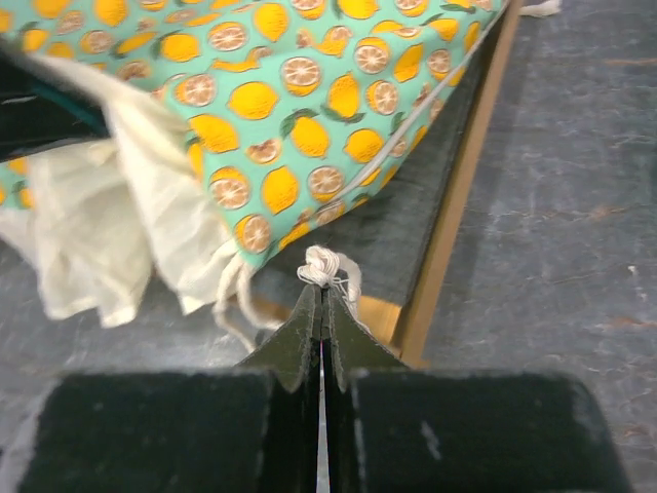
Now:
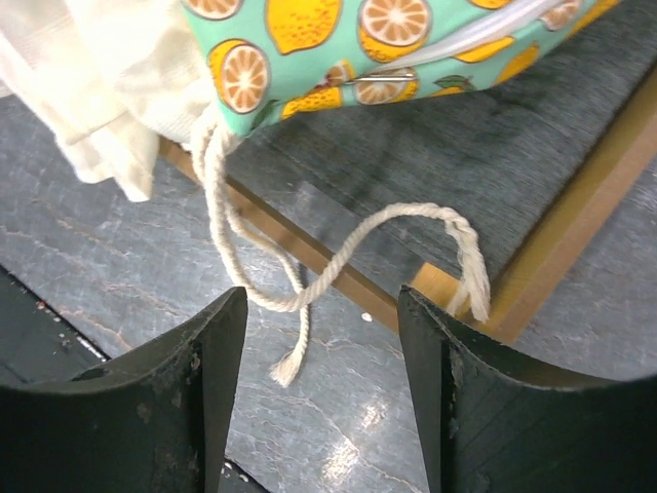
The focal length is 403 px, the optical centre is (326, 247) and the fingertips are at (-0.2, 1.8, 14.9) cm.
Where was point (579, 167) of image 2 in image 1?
[433, 218]
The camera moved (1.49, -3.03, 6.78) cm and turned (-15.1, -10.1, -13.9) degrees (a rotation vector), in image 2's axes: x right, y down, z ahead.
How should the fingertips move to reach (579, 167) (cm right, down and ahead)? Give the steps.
Match in image 1: (433, 218)
Lens distortion: small, but the point shifts too little to triangulate reliably
Depth by eye: about 19.2 cm
Right of the camera = (x - centre x) * depth / focal length = (579 - 326) * 19.2 / 403 = 12.1 cm
Down from the camera = (y - centre y) * depth / focal length = (167 - 247) * 19.2 / 403 = -3.8 cm
Offset = (right, down, depth) - fingertips = (12.1, -3.8, 19.2) - (-0.2, 1.8, 14.9) = (12.3, -5.6, 4.3) cm
Between the fingers? no
